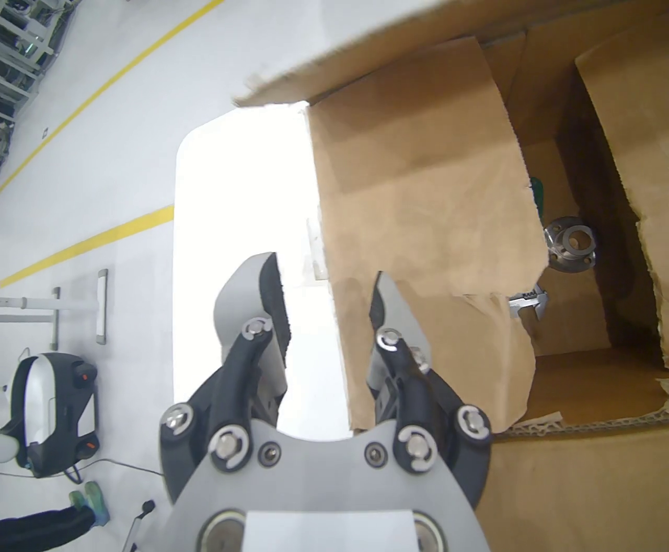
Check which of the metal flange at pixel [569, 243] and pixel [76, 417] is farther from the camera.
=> pixel [76, 417]
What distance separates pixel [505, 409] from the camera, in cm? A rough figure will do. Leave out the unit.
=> 12
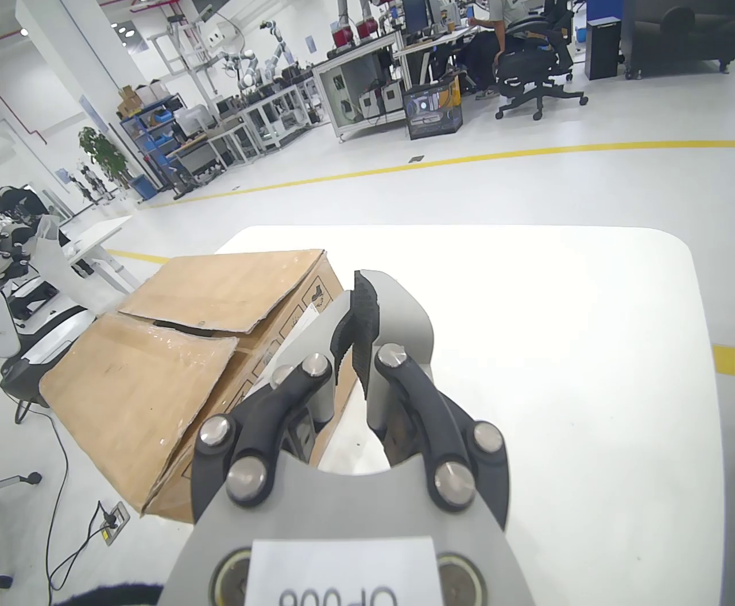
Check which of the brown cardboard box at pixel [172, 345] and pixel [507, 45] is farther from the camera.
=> pixel [507, 45]
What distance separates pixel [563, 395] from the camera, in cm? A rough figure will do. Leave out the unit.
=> 25
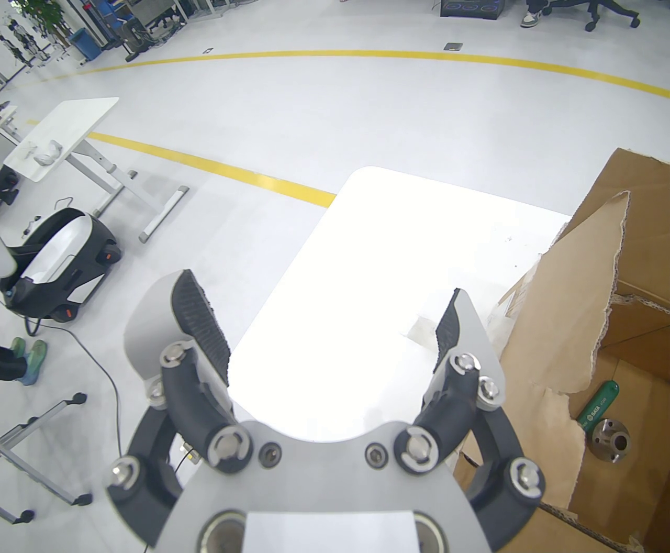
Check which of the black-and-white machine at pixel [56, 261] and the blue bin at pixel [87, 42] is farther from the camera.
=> blue bin
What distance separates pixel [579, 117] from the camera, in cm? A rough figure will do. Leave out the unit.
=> 123
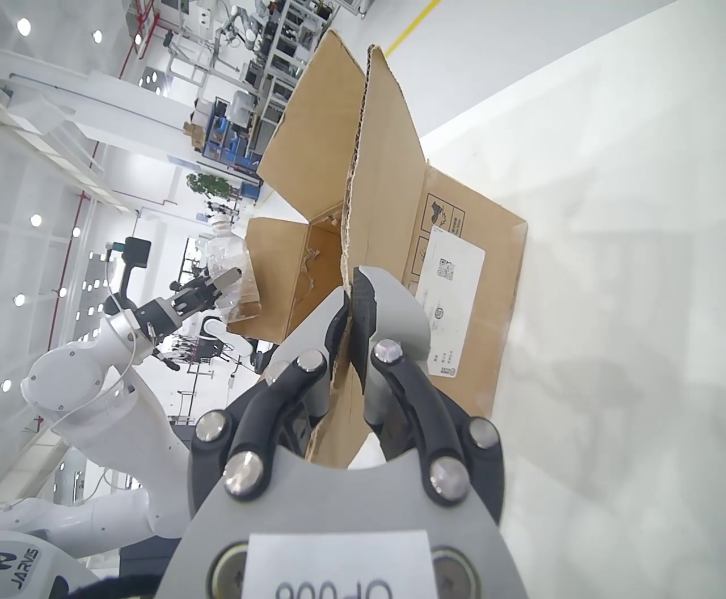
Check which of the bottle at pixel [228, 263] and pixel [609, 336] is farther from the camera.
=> bottle at pixel [228, 263]
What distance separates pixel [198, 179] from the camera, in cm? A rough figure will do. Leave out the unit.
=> 664
